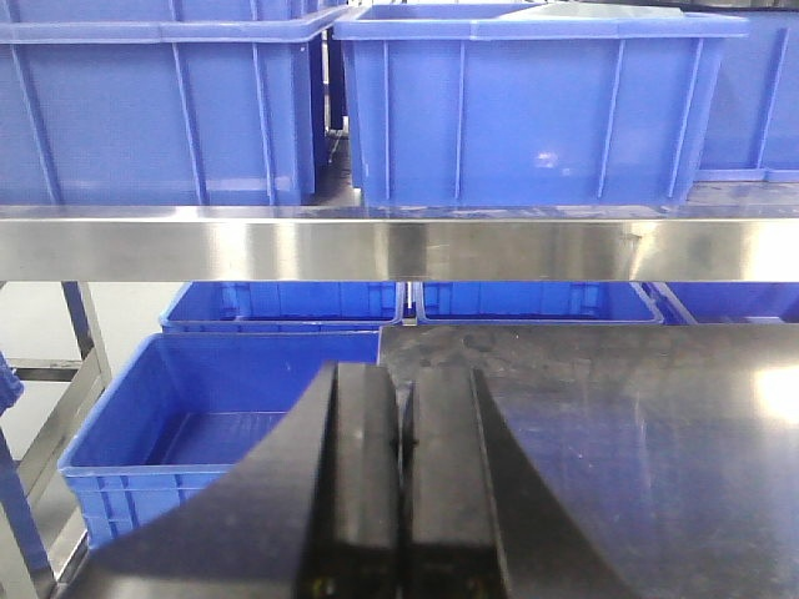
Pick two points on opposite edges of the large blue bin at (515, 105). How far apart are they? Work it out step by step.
Actual span ≈ 32.7 cm
Endpoints: (348, 105), (709, 105)
Span in the image = 709 - 348 = 361 px
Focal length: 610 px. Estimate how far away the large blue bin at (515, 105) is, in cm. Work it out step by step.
Distance from the camera = focal length × actual span / span in the image = 610 × 32.7 / 361 = 55.3 cm
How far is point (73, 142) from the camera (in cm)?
55.6
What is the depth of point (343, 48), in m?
0.527
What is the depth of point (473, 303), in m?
1.266
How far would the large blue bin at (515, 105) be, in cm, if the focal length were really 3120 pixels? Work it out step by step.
Distance from the camera = focal length × actual span / span in the image = 3120 × 32.7 / 361 = 282.6 cm
